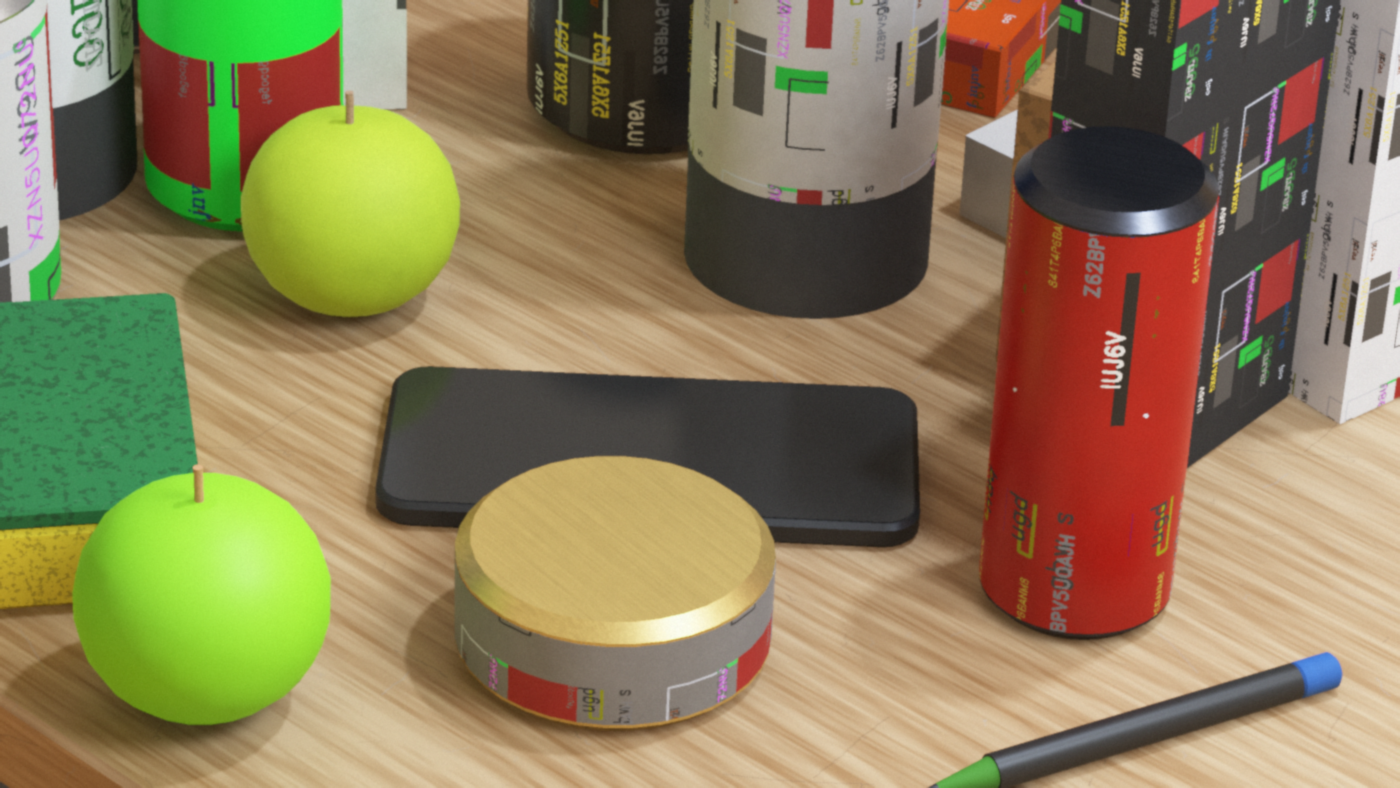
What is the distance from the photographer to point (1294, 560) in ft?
3.864

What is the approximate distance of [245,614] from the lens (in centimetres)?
106.2

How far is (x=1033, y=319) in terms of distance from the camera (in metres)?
1.093

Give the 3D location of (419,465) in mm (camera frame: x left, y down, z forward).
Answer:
(79, 20, 1187)

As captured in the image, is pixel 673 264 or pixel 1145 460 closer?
pixel 1145 460

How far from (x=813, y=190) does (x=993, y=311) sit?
0.073 metres

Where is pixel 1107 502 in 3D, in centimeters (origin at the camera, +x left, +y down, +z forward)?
(-10.8, 2.9, 111.3)

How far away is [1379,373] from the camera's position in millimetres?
1238

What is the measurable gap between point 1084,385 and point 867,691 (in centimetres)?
10.1

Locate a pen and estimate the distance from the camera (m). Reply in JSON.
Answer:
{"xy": [1149, 724], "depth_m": 1.097}

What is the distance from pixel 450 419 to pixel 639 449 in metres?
0.056

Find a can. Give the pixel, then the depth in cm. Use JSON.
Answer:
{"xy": [614, 593], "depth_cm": 109.2}

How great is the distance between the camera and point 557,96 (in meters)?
1.353

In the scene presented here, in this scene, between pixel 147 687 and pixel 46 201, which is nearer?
pixel 147 687

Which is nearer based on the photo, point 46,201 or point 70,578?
point 70,578

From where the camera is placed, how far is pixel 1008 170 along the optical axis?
1.309 meters

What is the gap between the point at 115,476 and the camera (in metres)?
1.134

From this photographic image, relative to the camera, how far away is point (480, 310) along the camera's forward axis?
4.179 ft

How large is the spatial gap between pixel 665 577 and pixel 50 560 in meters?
0.167
